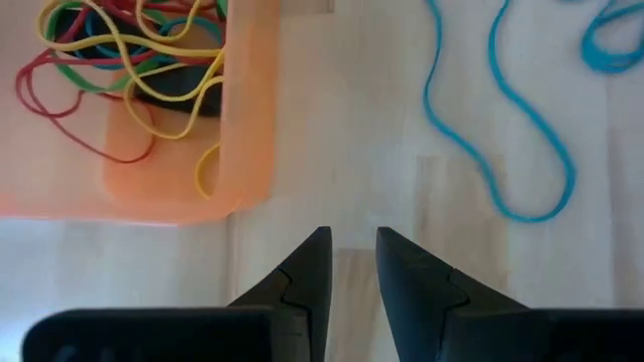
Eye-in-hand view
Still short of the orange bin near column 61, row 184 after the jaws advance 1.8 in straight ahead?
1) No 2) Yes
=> 2) Yes
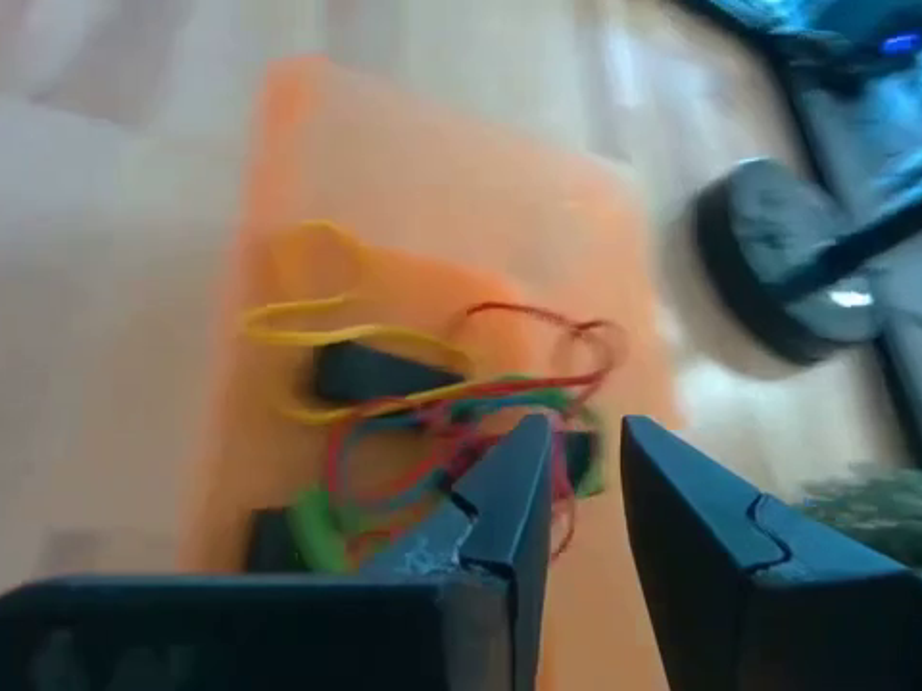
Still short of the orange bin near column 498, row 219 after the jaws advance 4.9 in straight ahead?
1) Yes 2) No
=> 1) Yes
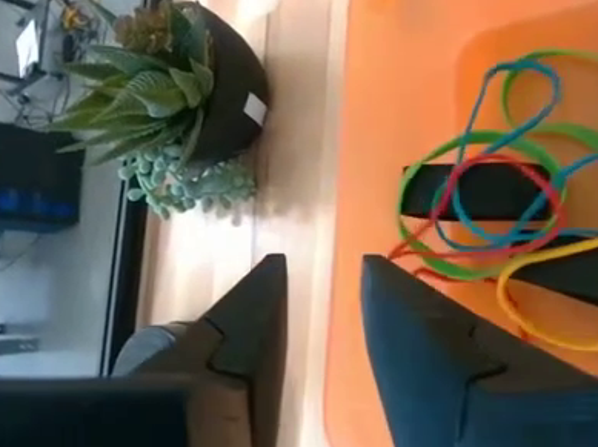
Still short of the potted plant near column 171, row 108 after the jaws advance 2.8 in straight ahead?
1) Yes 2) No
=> 1) Yes
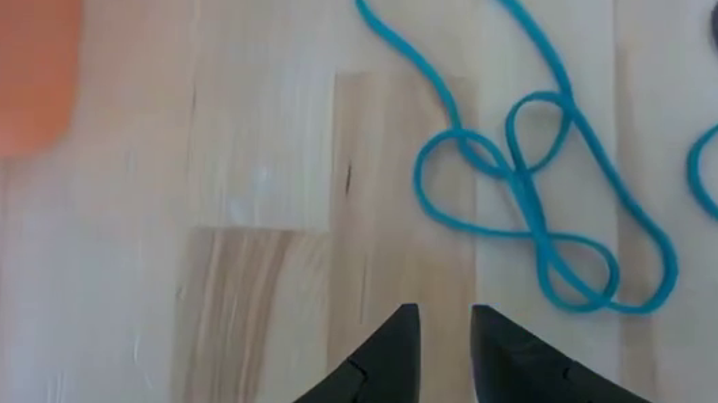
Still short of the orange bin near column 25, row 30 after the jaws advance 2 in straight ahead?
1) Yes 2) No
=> 2) No
